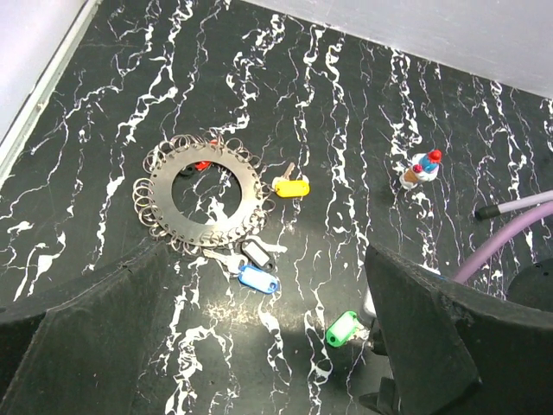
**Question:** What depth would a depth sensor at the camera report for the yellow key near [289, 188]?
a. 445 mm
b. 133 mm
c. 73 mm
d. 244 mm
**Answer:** a

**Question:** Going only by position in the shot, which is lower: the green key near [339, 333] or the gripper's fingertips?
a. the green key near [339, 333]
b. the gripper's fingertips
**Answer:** a

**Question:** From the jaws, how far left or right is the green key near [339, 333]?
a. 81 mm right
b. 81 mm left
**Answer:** a

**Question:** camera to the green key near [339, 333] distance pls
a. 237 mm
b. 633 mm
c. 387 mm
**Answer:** c

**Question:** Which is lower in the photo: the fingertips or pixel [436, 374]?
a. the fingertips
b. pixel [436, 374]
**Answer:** b

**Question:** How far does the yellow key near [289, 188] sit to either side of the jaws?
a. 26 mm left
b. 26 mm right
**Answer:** b

